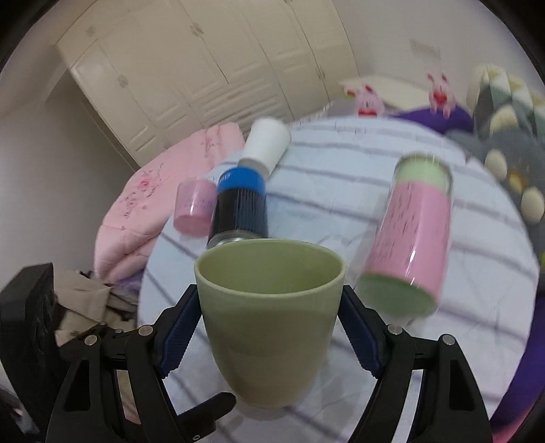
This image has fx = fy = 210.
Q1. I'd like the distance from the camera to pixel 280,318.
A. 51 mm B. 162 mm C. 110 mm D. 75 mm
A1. D. 75 mm

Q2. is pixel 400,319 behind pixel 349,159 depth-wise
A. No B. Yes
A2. A. No

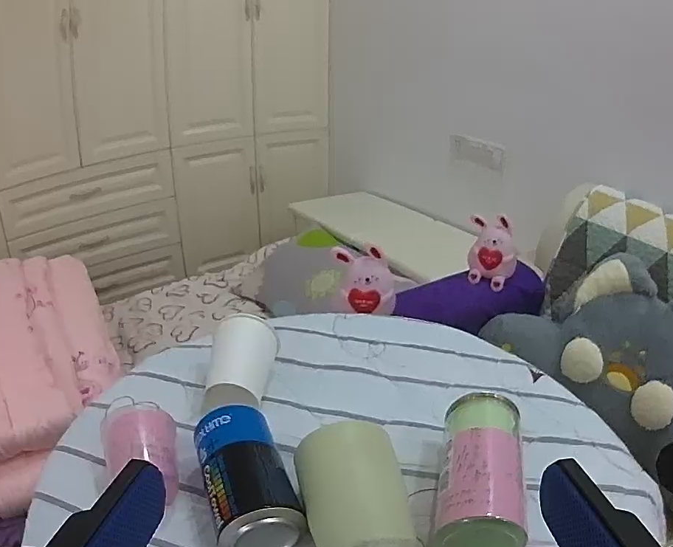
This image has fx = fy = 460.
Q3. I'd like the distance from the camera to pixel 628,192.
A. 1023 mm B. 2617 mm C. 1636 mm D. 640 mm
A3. A. 1023 mm

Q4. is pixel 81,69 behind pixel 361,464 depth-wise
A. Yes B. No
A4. A. Yes

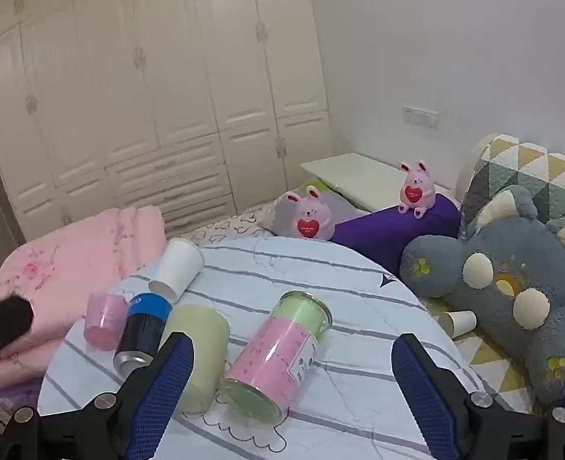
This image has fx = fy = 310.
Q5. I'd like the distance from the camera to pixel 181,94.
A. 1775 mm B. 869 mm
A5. A. 1775 mm

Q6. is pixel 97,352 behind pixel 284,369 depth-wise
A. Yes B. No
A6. A. Yes

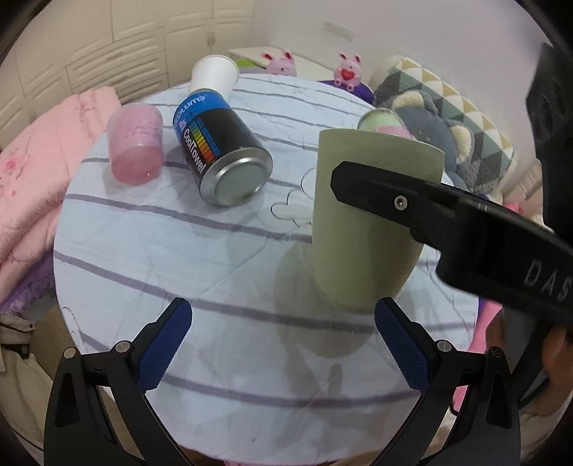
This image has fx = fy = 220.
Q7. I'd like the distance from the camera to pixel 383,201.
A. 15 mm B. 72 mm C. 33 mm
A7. B. 72 mm

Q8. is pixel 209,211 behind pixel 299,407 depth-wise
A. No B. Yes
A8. B. Yes

